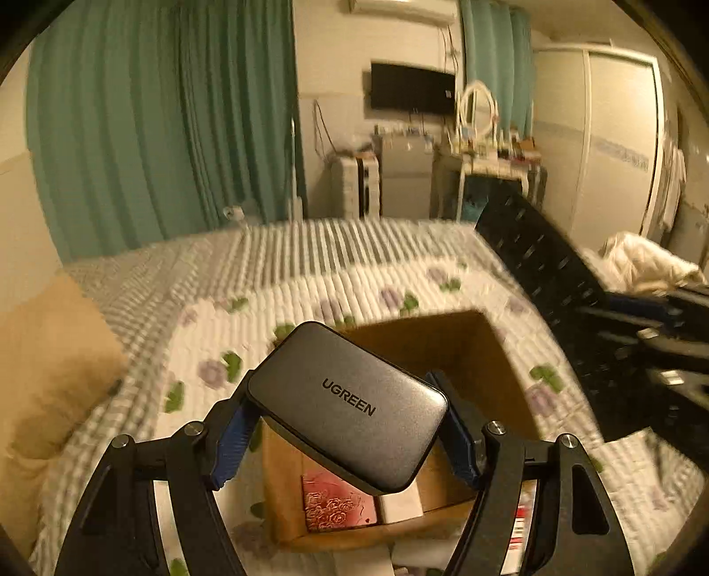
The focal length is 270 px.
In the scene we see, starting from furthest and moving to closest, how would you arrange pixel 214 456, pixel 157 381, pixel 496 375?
1. pixel 157 381
2. pixel 496 375
3. pixel 214 456

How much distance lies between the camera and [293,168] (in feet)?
6.64

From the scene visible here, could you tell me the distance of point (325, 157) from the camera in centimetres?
199.4

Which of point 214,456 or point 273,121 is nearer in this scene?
point 214,456

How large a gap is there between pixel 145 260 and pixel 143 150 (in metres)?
1.14

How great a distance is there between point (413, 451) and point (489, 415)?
0.23 meters

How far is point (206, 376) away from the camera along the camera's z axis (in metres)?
0.32

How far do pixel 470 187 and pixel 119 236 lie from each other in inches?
101.88

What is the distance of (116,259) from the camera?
0.57 m

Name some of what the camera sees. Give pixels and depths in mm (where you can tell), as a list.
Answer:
- small white box (398, 507): 209 mm
- tan pillow (49, 367)
- red patterned packet (333, 503): 223 mm

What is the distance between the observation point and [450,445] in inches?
3.24

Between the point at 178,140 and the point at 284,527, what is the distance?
233.1 cm

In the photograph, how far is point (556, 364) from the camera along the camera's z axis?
0.27m

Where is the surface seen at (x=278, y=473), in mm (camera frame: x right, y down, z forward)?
(-52, 137, 183)

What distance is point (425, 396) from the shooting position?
88 mm

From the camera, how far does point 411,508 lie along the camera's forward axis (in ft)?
0.68

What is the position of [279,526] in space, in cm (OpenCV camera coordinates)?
(-4.6, 16.0, 14.3)

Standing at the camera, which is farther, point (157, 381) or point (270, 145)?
point (270, 145)
